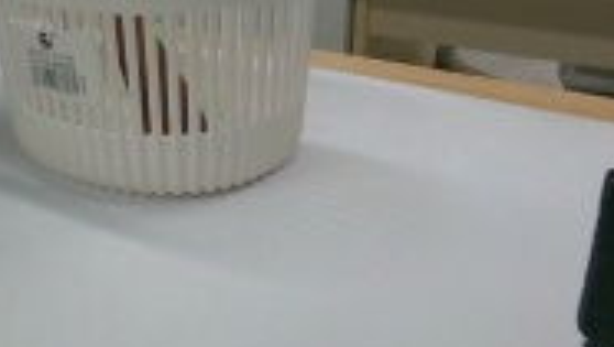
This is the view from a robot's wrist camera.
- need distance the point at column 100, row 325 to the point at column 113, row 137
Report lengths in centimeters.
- Around 8.9 centimeters
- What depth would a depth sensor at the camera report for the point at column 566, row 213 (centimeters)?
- Around 31.4 centimeters
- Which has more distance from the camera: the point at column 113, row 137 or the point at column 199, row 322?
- The point at column 113, row 137
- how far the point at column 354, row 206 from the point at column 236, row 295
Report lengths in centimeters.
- Around 8.1 centimeters
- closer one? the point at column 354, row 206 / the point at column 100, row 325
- The point at column 100, row 325
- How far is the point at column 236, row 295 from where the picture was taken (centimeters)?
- Around 25.0 centimeters
